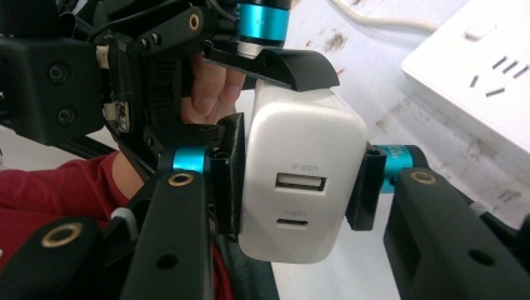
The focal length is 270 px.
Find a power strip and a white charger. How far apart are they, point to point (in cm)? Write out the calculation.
Power strip: pixel (466, 68), depth ≈ 15.9 cm
White charger: pixel (306, 144), depth ≈ 6.8 cm
Offset across the image ≈ 11.8 cm
Depth offset = 15.9 − 6.8 = 9.1 cm
Straight-line distance = √(offset across the image² + depth offset²) = √(11.8² + 9.1²) = 14.9 cm
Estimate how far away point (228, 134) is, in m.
0.10
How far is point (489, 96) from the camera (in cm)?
14.3
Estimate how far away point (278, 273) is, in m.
0.22
